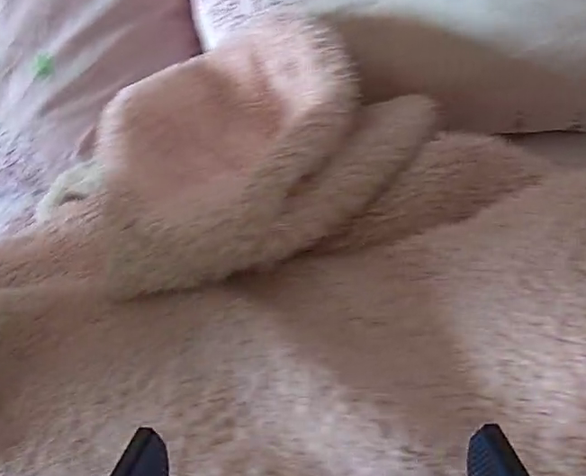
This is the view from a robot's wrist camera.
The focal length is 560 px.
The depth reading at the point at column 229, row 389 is 21.1 centimetres.
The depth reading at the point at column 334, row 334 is 21.9 centimetres.
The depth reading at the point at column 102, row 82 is 40.0 centimetres.
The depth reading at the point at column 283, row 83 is 31.8 centimetres.
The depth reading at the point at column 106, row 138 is 31.5 centimetres.
